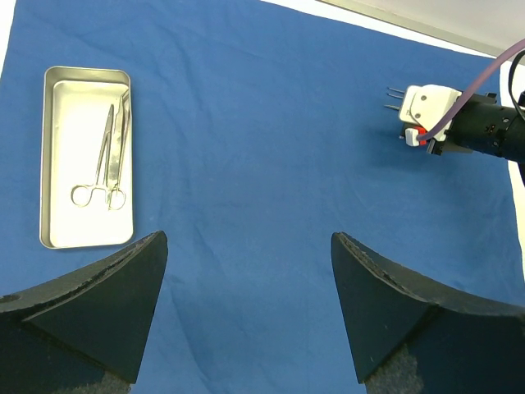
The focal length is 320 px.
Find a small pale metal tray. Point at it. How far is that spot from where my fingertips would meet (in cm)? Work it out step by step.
Where the fingertips would meet: at (249, 237), depth ≈ 14.9 cm
Small pale metal tray: at (66, 148), depth ≈ 36.5 cm
Forward = object depth − fingertip depth = 36.5 − 14.9 = 21.6 cm
Right of the fingertips ≈ -21.7 cm
Down from the fingertips ≈ -7.7 cm
Distance = √(forward² + right² + down²) = √(21.6² + (-21.7)² + (-7.7)²) = 31.6 cm
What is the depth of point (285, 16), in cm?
48.7
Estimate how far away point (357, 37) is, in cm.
51.6
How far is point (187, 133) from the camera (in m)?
0.408
